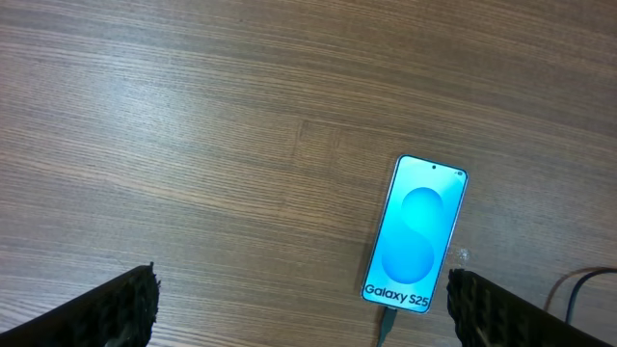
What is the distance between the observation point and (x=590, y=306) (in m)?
0.322

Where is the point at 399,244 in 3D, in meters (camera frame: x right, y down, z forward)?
(0.087, 0.067, 0.299)

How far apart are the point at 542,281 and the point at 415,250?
0.469 feet

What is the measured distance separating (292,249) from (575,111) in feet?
1.024

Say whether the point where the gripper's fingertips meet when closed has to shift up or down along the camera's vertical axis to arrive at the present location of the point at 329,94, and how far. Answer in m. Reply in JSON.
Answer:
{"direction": "up", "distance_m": 0.109}

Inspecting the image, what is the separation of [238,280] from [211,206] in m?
0.077

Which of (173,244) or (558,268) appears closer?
(173,244)

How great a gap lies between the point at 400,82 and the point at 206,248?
9.60 inches

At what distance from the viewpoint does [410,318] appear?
313mm

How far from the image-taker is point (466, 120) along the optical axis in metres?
0.303

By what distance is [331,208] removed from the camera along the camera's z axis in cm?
30.2

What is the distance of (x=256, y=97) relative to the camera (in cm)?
29.2

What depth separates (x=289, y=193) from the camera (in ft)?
0.981

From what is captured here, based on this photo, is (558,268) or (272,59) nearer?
(272,59)

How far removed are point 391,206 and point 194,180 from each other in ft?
0.618

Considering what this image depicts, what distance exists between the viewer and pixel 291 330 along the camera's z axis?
1.011ft

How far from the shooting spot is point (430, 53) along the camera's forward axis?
29.7 cm

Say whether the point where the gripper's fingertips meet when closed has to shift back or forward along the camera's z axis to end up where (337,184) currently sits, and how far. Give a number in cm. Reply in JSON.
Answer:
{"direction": "forward", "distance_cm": 20.6}

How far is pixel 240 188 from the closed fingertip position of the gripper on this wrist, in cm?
21.2

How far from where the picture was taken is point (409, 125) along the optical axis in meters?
0.301

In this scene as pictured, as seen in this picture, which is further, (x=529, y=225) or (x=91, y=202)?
(x=529, y=225)

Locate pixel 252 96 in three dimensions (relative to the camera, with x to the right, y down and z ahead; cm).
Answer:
(-5.3, -7.3, 29.2)

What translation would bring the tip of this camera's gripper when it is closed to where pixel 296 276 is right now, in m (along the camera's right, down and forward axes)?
(-0.011, 0.065, 0.209)

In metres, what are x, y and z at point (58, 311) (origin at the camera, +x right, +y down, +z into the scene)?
(-0.053, 0.029, 0.065)

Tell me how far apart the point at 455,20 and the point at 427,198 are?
17.2 cm
